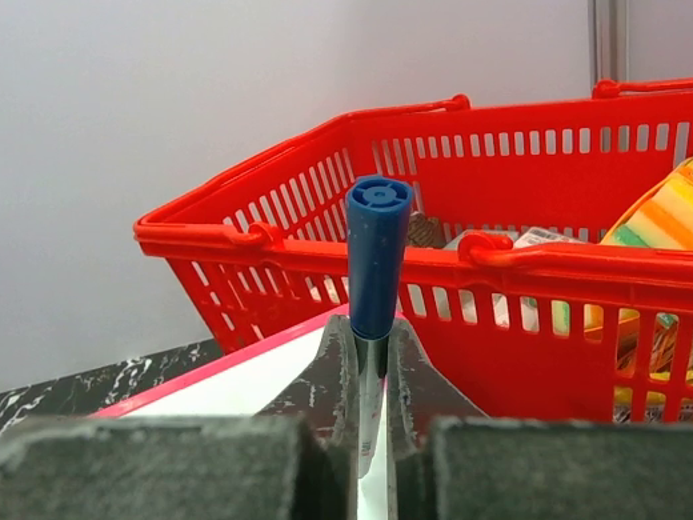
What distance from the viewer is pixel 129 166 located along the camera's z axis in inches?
24.22

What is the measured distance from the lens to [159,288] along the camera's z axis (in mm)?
684

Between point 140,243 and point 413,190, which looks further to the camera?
point 413,190

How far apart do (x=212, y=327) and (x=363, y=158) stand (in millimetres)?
280

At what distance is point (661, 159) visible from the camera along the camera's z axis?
0.438 metres

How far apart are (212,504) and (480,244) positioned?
218 mm

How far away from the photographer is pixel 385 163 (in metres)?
0.610

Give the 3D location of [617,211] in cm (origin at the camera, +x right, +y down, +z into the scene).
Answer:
(25.7, -4.6, 47.7)

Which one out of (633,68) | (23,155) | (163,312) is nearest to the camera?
(633,68)

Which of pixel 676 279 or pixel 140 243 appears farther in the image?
pixel 140 243

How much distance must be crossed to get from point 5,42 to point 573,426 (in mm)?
671

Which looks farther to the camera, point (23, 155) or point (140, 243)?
point (23, 155)

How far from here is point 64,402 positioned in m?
0.666

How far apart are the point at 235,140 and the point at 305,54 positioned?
12.7 centimetres

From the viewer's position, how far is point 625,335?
0.782 feet

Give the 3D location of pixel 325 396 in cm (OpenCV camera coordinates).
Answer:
(-0.3, 2.4, 9.1)

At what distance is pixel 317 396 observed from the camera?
3.60 inches

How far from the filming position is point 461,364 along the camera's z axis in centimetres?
30.7

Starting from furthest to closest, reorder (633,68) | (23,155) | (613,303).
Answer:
(23,155), (633,68), (613,303)

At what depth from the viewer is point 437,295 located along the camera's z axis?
0.945 feet

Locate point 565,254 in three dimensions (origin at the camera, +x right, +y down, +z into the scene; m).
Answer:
(0.094, -0.003, 0.217)

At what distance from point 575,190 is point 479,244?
0.308m

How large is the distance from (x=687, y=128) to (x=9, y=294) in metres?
0.761
